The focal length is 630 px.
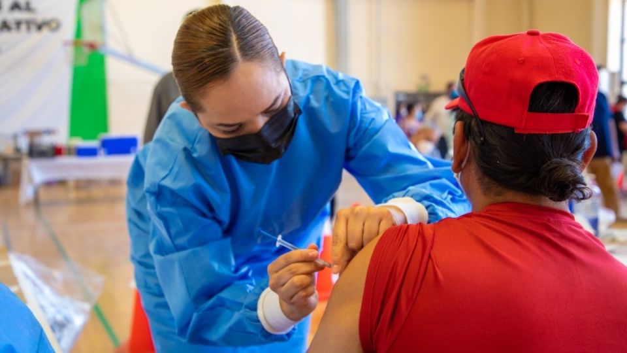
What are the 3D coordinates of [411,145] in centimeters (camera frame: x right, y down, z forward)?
(22, -7, 138)

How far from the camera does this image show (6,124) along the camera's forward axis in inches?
211

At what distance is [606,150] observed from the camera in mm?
4629

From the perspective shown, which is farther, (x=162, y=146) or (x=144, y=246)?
(x=144, y=246)

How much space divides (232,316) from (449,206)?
447mm

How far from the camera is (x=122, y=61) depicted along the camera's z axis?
9.21 meters

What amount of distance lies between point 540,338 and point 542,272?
0.08 metres

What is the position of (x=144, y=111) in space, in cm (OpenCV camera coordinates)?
(-255, -98, 951)

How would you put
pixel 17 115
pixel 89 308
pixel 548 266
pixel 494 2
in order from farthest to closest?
pixel 494 2 > pixel 17 115 > pixel 89 308 > pixel 548 266

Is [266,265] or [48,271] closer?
[266,265]

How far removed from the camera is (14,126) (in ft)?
17.8

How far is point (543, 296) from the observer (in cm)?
75

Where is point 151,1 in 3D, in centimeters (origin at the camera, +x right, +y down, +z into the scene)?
(-240, -260, 935)

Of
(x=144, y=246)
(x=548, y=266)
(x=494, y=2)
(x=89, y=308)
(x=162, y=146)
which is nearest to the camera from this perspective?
(x=548, y=266)

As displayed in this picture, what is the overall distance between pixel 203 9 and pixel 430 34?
10144 millimetres

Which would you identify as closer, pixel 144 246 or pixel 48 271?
pixel 144 246

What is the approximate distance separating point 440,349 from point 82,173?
6.49 meters

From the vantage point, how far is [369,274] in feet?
2.63

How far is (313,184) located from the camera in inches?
54.6

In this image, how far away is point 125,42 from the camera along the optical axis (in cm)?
924

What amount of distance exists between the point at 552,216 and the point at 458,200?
1.39 ft

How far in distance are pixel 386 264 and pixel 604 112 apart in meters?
3.78

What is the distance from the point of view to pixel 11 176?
8.96 metres
